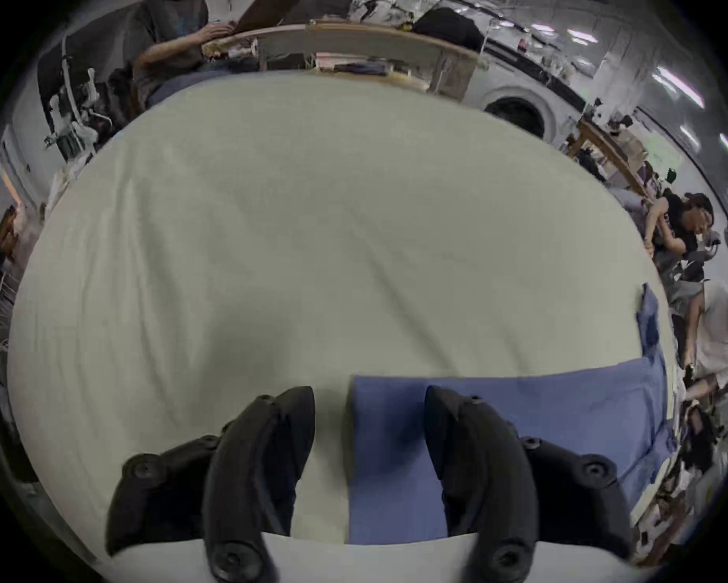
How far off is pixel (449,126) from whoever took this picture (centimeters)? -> 31.0 centimeters
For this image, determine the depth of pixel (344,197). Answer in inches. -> 6.9 inches
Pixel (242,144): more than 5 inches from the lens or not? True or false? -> True
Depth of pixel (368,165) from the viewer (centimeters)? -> 20.4 centimeters
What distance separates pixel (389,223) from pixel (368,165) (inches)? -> 3.3 inches
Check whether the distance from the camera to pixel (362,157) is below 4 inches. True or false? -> False
